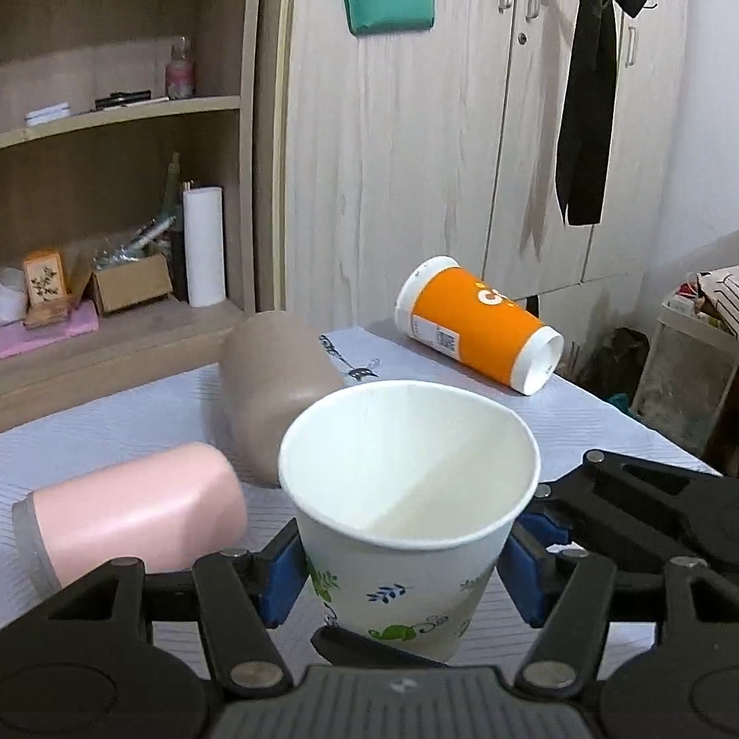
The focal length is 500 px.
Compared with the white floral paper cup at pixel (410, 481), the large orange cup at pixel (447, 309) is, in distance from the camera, farther.
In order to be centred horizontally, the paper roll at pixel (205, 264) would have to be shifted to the right.
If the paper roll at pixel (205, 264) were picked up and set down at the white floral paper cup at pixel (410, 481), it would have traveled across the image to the right.
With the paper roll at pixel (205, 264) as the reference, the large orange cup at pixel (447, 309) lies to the right in the picture.
